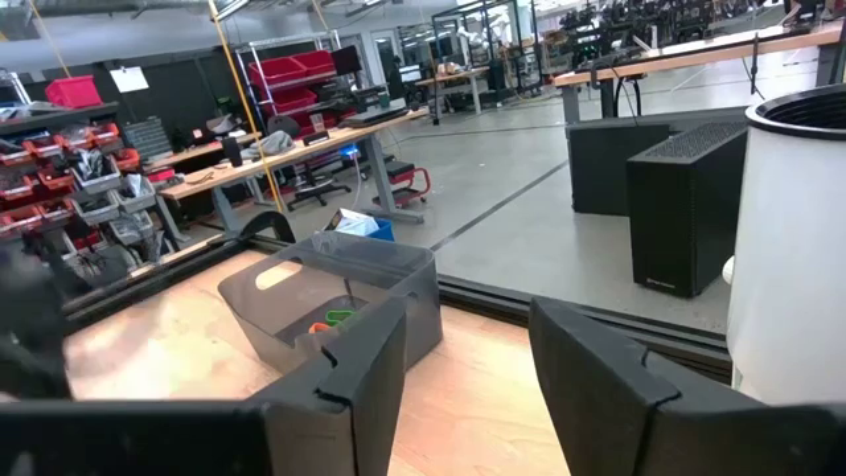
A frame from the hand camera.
Gripper needs to line up with the white cylinder. Right or left?
Right.

Is the gripper horizontally offset to the right of the bin located at (x=336, y=273)? Reply YES or NO.
YES.

Is the white cylinder farther from or closer to the camera than the bin located at (x=336, y=273)? State which.
Closer.

